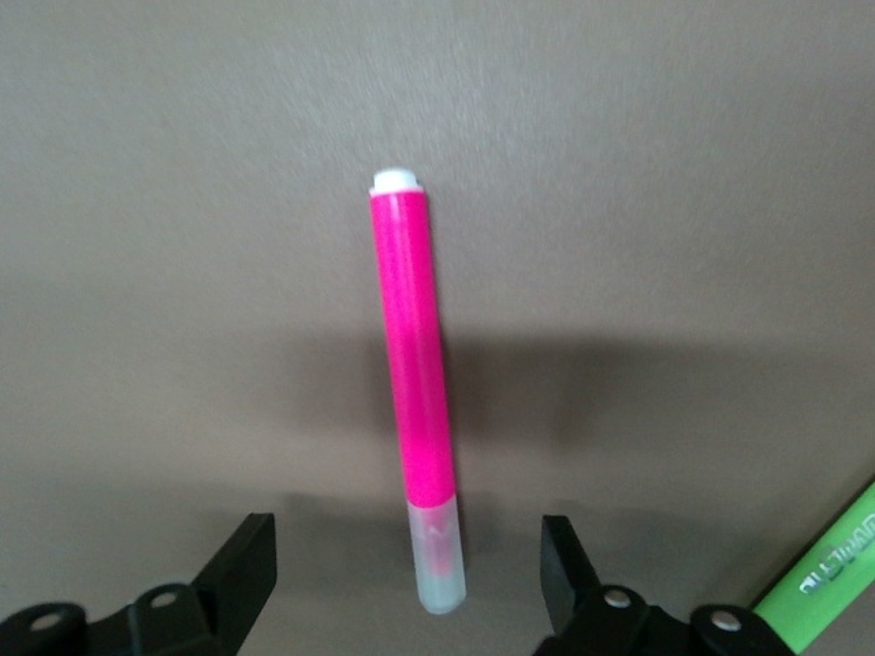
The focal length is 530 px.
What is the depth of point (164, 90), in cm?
15.1
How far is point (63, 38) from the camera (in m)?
0.151
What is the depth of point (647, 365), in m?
0.154
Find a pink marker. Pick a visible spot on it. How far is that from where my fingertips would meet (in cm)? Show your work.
Where the fingertips would meet: at (408, 534), depth: about 16.4 cm
Pink marker: at (417, 398), depth: about 15.0 cm
Ahead = object depth - fingertip depth = 15.0 - 16.4 = -1.4 cm
Right of the fingertips: about 0.4 cm
Down from the fingertips: about -4.4 cm
Total distance = sqrt(ahead^2 + right^2 + down^2) = sqrt((-1.4)^2 + 0.4^2 + (-4.4)^2) = 4.6 cm
